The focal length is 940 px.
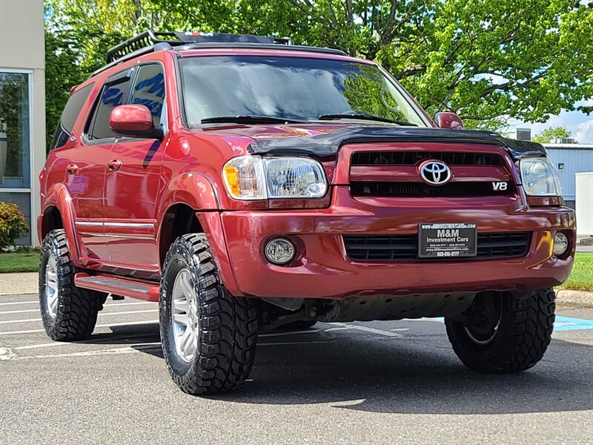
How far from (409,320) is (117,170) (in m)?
3.81

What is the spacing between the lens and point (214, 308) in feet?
16.2

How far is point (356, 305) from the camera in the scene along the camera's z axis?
502 centimetres

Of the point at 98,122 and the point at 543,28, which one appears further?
the point at 543,28

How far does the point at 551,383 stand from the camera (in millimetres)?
5586

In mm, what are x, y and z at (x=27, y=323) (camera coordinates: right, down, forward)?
(-2582, 972, 9000)

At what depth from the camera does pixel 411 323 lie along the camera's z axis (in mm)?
8875

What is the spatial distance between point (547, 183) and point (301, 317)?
5.22ft

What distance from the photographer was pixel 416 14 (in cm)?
2475

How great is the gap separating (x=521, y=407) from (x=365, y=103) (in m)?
2.46

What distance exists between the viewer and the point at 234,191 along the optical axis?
190 inches

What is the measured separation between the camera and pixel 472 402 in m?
5.00

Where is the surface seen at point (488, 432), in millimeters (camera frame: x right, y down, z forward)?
(885, 963, 4309)

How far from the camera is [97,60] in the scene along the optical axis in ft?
80.8

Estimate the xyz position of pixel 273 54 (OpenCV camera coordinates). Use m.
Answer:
(-0.16, -1.17, 6.52)

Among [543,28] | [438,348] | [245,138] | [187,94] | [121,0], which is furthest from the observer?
[121,0]

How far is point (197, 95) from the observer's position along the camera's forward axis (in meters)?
5.98

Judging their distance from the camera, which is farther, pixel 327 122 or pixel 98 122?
pixel 98 122

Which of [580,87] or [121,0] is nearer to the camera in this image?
[580,87]

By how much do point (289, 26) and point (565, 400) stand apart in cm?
2043

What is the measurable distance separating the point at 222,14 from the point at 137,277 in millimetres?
18412

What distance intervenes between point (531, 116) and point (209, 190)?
20.1 metres

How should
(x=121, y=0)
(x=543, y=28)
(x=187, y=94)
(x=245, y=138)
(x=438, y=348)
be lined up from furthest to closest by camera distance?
(x=121, y=0) > (x=543, y=28) > (x=438, y=348) > (x=187, y=94) > (x=245, y=138)
